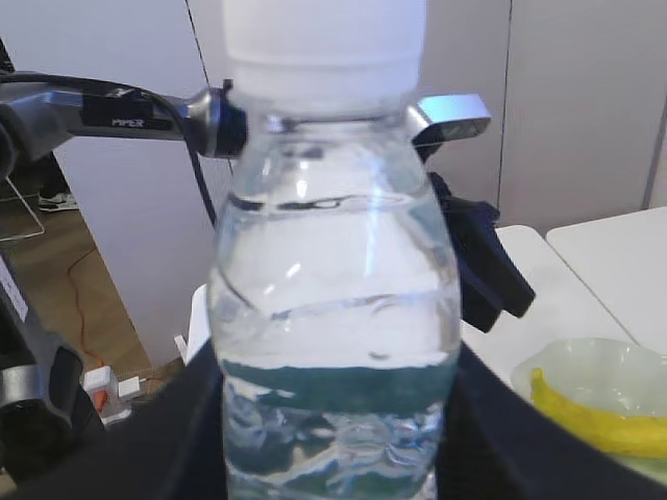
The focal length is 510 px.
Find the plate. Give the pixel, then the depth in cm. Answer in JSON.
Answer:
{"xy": [584, 359], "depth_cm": 59.1}

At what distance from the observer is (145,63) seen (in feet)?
3.590

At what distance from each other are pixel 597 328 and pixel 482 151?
2.158ft

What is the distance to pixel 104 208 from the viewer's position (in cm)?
122.6

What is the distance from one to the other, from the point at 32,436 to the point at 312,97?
49.6 cm

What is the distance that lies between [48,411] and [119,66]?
834 mm

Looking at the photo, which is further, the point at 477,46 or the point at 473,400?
the point at 477,46

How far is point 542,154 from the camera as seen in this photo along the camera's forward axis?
124.5 centimetres

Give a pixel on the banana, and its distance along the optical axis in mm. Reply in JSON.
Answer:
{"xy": [594, 417], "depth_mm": 520}

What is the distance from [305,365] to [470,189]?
129.7 cm

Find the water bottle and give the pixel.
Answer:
(334, 311)

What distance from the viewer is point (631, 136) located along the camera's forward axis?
122.0cm

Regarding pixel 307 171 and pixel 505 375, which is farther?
pixel 505 375

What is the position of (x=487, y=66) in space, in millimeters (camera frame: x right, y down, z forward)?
(333, -358, 1132)

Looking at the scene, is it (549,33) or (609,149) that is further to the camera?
(609,149)

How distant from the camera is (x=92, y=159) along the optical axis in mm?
1160

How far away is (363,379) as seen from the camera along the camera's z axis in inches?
2.89

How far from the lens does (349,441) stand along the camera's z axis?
0.075 meters

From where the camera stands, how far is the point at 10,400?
434mm

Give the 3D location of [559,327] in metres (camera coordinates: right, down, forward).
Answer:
(0.302, 0.134, 0.697)
